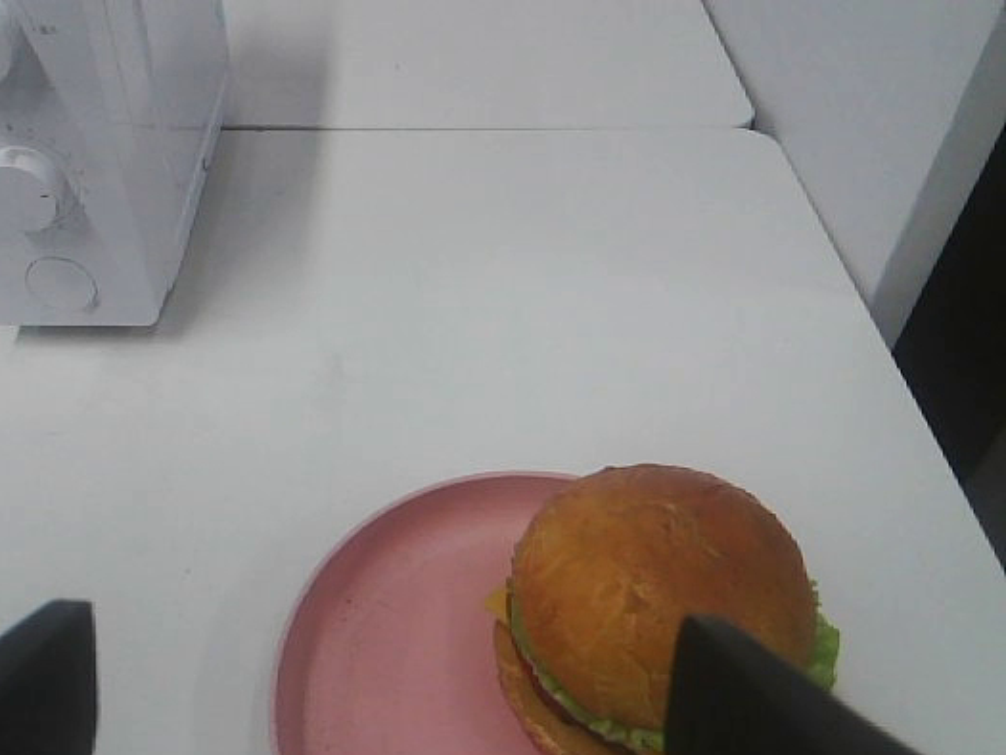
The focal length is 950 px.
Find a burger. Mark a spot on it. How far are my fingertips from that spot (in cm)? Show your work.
Where the fingertips would meet: pixel (395, 672), depth ≈ 12.0 cm
Burger: pixel (652, 596), depth ≈ 29.9 cm
Ahead = object depth - fingertip depth = 29.9 - 12.0 = 17.9 cm
Right of the fingertips ≈ 8.0 cm
Down from the fingertips ≈ 2.3 cm
Total distance = √(ahead² + right² + down²) = √(17.9² + 8.0² + 2.3²) = 19.7 cm
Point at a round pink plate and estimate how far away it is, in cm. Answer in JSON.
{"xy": [393, 711], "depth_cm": 37.3}
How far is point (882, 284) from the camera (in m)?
0.558
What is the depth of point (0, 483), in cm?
47.1
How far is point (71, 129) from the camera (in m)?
0.445
